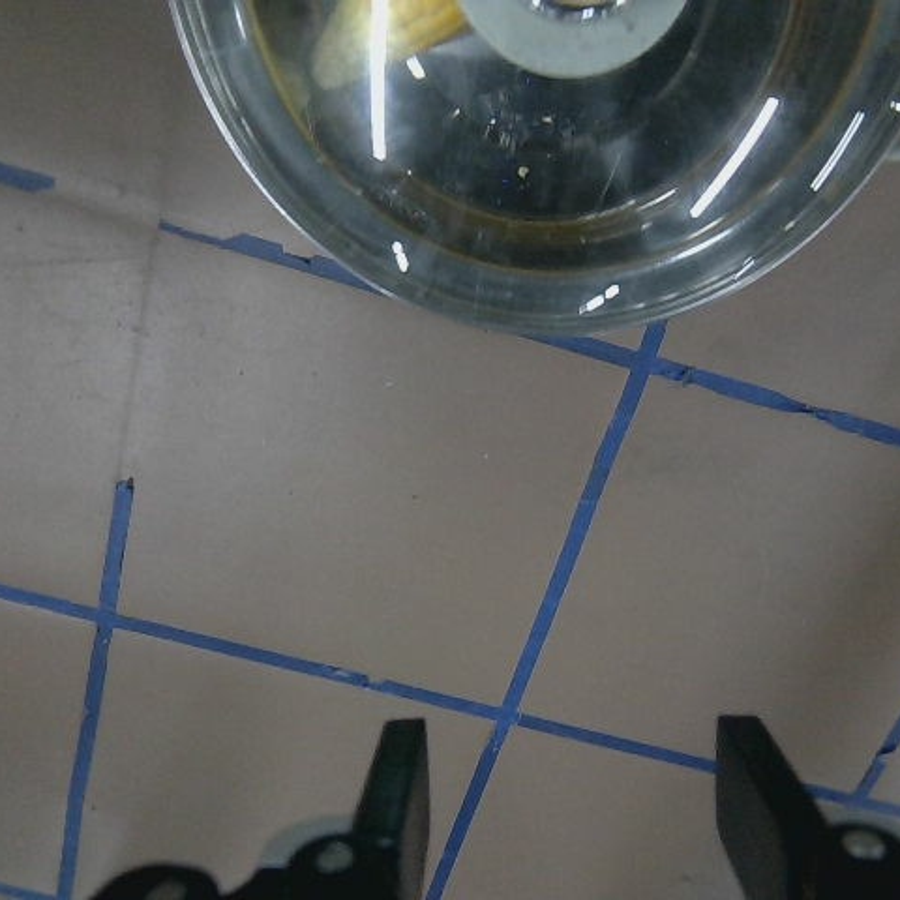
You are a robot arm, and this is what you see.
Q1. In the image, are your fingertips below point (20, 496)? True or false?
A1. true

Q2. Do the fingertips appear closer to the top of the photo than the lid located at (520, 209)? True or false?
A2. false

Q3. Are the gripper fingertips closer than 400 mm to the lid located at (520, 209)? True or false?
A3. true

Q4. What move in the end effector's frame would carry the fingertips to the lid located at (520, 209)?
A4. left by 7 mm, up by 143 mm and forward by 233 mm

